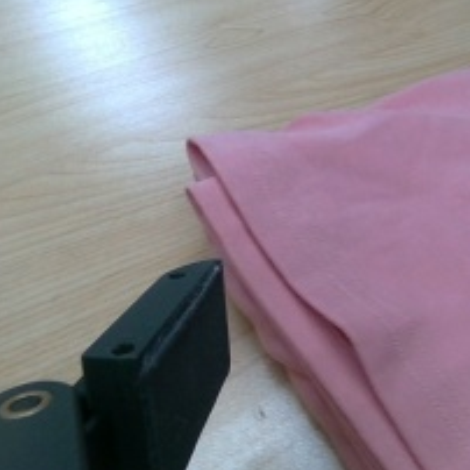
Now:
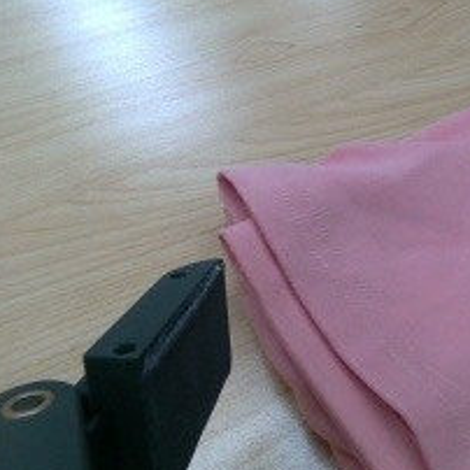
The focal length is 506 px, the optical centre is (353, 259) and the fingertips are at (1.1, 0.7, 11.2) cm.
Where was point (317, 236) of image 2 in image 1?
[275, 189]
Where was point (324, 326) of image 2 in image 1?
[279, 264]
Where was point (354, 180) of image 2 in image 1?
[310, 142]
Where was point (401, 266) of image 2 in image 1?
[351, 214]
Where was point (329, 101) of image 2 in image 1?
[294, 80]
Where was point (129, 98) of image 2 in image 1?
[106, 81]
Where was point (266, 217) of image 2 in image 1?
[228, 174]
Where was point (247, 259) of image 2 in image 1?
[211, 209]
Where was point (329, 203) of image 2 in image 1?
[287, 162]
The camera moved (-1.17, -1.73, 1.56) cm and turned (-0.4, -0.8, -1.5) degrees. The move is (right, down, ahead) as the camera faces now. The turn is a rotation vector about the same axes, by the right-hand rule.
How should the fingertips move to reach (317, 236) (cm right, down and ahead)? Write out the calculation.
Same point in image 1: (275, 189)
Lens distortion: small
Without the rotation = (275, 189) rotated by (0.4, 0.8, 1.5) degrees = (284, 184)
Parallax in y = 184 - 236 = -52 px
Pixels from centre = 184 - 259 = -75 px
Depth = (focal length * move down - pixels from centre * move ahead) / parallax = (506 * (-1.73) - (-75) * 1.56) / (-52) = (-875.38 - (-117)) / (-52) = -758.38 / (-52) = 14.6 cm
Right of the camera = (x - centre x) * depth / focal length = (317 - 353) * 14.6 / 506 = -1.0 cm
Down from the camera = (y - centre y) * depth / focal length = (236 - 259) * 14.6 / 506 = -0.7 cm
Offset = (right, down, depth) - fingertips = (-1.0, -0.7, 14.6) - (1.1, 0.7, 11.2) = (-2.1, -1.4, 3.4) cm
Between the fingers? no
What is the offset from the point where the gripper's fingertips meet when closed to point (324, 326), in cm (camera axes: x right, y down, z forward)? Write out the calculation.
Same point in image 1: (279, 264)
Lens distortion: small
Without the rotation = (279, 264) rotated by (0.4, 0.8, 1.5) degrees = (286, 259)
Parallax in y = 259 - 326 = -67 px
Pixels from centre = 259 - 259 = 0 px
Depth = (focal length * move down - pixels from centre * move ahead) / parallax = (506 * (-1.73) - 0 * 1.56) / (-67) = (-875.38 - 0) / (-67) = -875.38 / (-67) = 13.1 cm
Right of the camera = (x - centre x) * depth / focal length = (324 - 353) * 13.1 / 506 = -0.8 cm
Down from the camera = (y - centre y) * depth / focal length = (326 - 259) * 13.1 / 506 = 1.7 cm
Offset = (right, down, depth) - fingertips = (-0.8, 1.7, 13.1) - (1.1, 0.7, 11.2) = (-1.9, 1.0, 1.9) cm
Between the fingers? maybe
